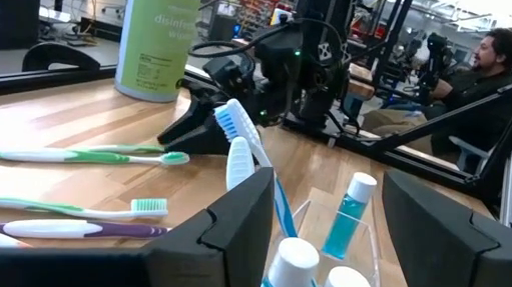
Looking at the gripper, is the toothbrush seen at 39,228 off to its left or its right?
left
How far are the tips of the gripper jaws from the white-capped blue bottle seen at 358,195, in centimeters?
23.9
wrist camera vertical offset from the tool axis to the toothbrush seen at 39,228
Report lengths in centimeters. Positive means down.
11.2
Tell me how much farther the gripper must advance to line up with the toothbrush seen at 39,228. Report lengths in centimeters.
12.7
